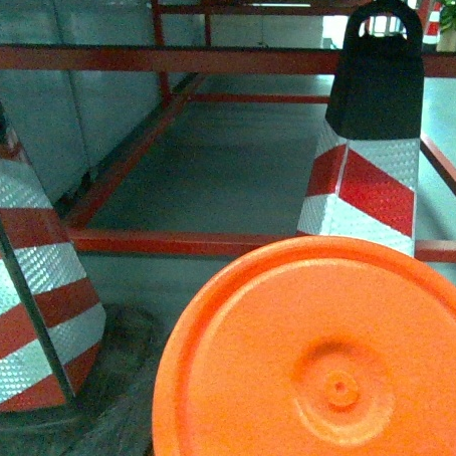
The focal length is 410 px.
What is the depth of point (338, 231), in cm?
52.3
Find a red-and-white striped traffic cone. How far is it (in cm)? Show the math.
Location: (366, 136)
Endpoints: (325, 110), (420, 129)
Size in the image = sqrt((420 - 325)^2 + (129 - 110)^2) = 97 px
Real size: about 12.5 cm
Distance from the camera = focal length * real size / size in the image = 410 * 12.5 / 97 = 52.8 cm
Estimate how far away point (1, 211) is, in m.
0.502
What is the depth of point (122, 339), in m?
0.787
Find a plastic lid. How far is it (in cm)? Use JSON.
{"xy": [346, 360], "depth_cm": 6.8}
